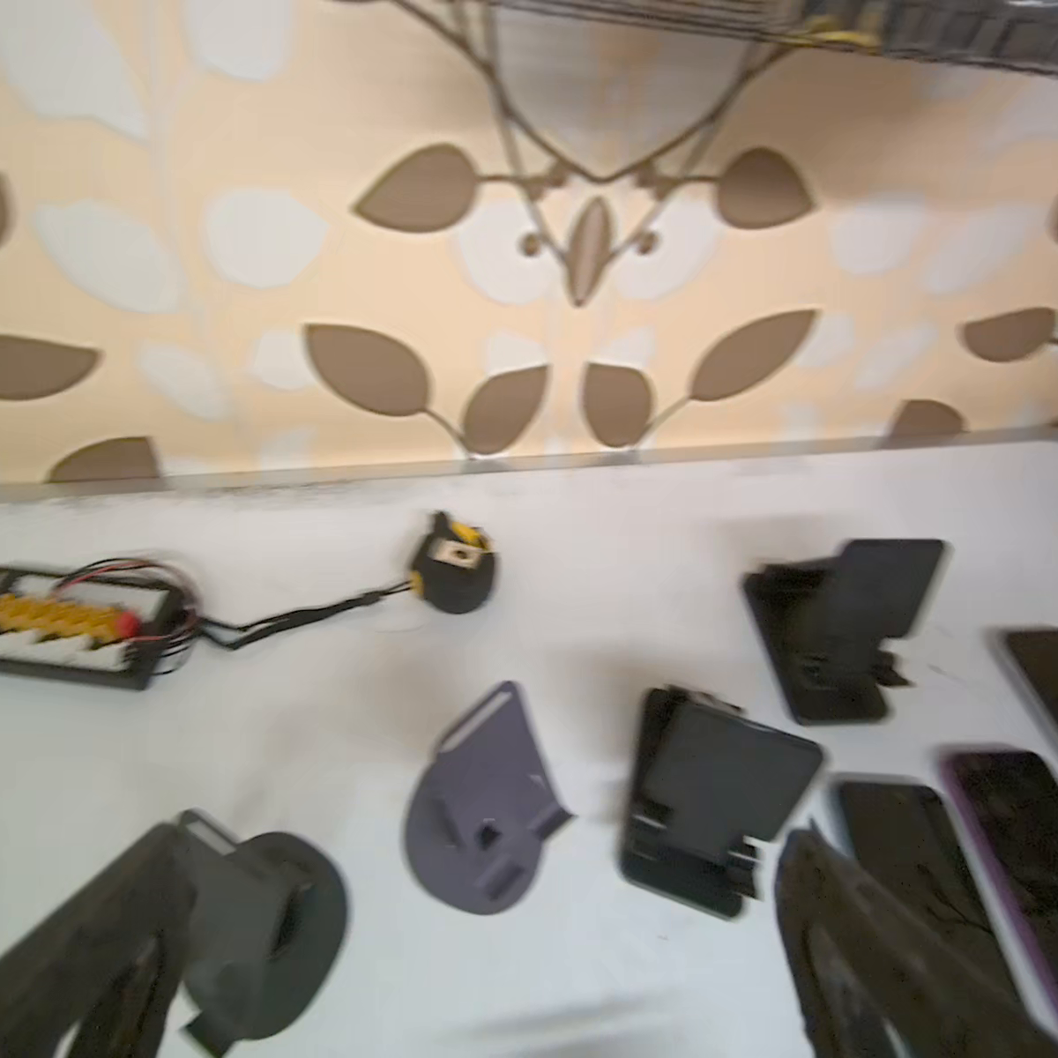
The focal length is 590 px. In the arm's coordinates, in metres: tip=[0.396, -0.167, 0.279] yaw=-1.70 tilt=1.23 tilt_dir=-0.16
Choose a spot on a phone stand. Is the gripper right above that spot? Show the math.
Phone stand: pixel (484, 813)
Going straight down, the gripper lands at: (435, 1042)
Offset right in the image ≈ 0.017 m
Offset up in the image ≈ 0.075 m
Image right, in the arm's axes = (cos(yaw), sin(yaw)) = (cos(-1.70), sin(-1.70)) = (-0.129, -0.992)
Image up, in the arm's axes = (-sin(yaw), cos(yaw)) = (0.992, -0.129)
Move = offset right × image right + offset up × image up = 0.017 × (-0.129, -0.992) + 0.075 × (0.992, -0.129) = (0.072, -0.027) m
Target = tip + move = (0.396, -0.167) + (0.072, -0.027) = (0.468, -0.194) m
Distance to move = √(0.072² + (-0.027)²) = 0.077 m
Lined up (within 0.02 m)? 0.077 ≥ 0.02, so no
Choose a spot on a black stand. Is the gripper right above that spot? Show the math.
Black stand: pixel (837, 604)
Going straight down, the gripper lands at: (435, 1042)
Offset right in the image ≈ 0.236 m
Offset up in the image ≈ 0.189 m
Image right, in the arm's axes = (cos(yaw), sin(yaw)) = (cos(-1.70), sin(-1.70)) = (-0.129, -0.992)
Image up, in the arm's axes = (-sin(yaw), cos(yaw)) = (0.992, -0.129)
Move = offset right × image right + offset up × image up = 0.236 × (-0.129, -0.992) + 0.189 × (0.992, -0.129) = (0.157, -0.258) m
Target = tip + move = (0.396, -0.167) + (0.157, -0.258) = (0.553, -0.425) m
Distance to move = √(0.157² + (-0.258)²) = 0.302 m
Lined up (within 0.02 m)? 0.302 ≥ 0.02, so no
